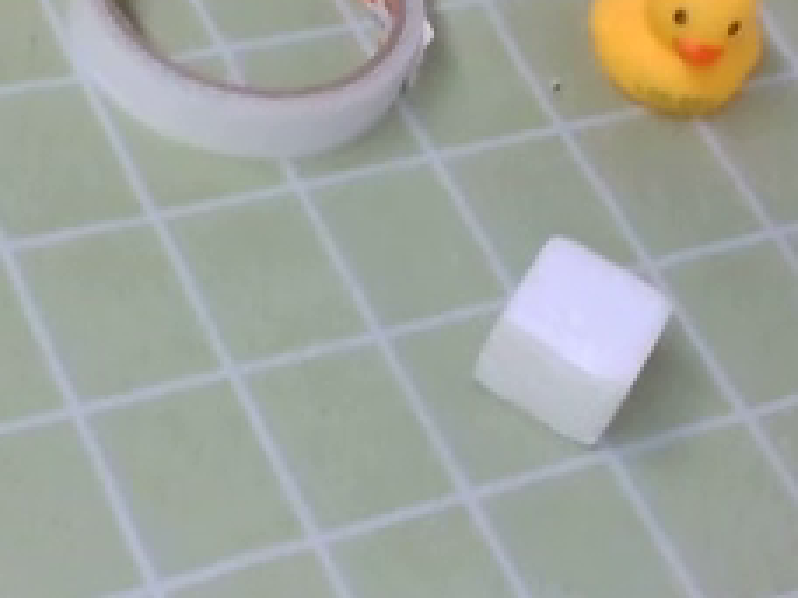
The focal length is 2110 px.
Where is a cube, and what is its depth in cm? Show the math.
Location: (572, 340)
Edges: (528, 414), (616, 267)
Apparent span = sqrt((616 - 528)**2 + (414 - 267)**2) = 171 px
True span ~ 4.1 cm
Depth = focal length * true span / apparent span = 2110 * 4.1 / 171 = 50.6 cm
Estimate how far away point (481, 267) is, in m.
0.54
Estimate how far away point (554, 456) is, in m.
0.51
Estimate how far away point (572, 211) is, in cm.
55.6
